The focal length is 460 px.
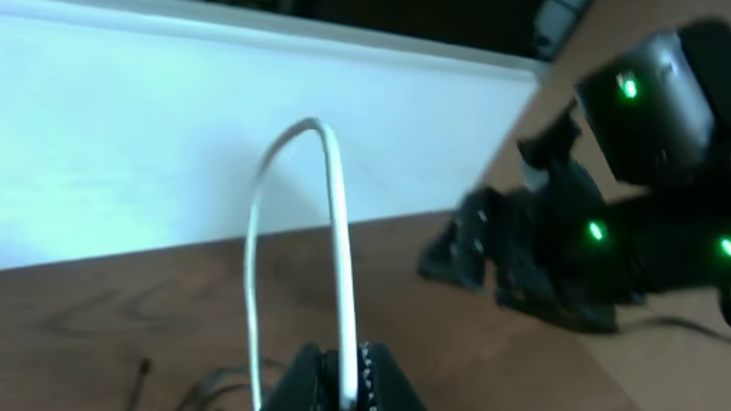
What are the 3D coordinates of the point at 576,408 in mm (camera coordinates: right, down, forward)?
(367, 354, 817)

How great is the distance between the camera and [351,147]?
791mm

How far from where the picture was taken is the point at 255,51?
0.569 metres

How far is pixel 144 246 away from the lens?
69.6 centimetres

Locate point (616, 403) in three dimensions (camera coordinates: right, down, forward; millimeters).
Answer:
(463, 366, 870)

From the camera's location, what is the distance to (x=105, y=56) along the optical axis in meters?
0.478

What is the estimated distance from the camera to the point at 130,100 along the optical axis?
525 millimetres

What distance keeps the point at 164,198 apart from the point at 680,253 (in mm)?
615

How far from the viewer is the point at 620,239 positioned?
0.245 meters

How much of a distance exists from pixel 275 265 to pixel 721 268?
66.5 centimetres

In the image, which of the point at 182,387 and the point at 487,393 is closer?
the point at 182,387

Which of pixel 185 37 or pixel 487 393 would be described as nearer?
pixel 185 37

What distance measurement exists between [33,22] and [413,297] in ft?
2.283

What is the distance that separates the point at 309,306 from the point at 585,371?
556 mm

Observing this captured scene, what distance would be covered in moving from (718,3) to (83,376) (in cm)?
102.6

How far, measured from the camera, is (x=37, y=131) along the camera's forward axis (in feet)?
1.618

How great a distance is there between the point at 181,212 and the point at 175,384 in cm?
24.9

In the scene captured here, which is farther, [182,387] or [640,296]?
[182,387]

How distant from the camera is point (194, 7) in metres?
0.524

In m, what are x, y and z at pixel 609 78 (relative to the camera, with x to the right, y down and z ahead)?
(0.112, -0.058, 0.216)

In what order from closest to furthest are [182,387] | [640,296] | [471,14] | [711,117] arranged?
[711,117] < [640,296] < [182,387] < [471,14]

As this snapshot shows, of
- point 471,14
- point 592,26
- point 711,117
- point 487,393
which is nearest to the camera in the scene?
point 711,117

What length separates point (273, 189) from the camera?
763 millimetres
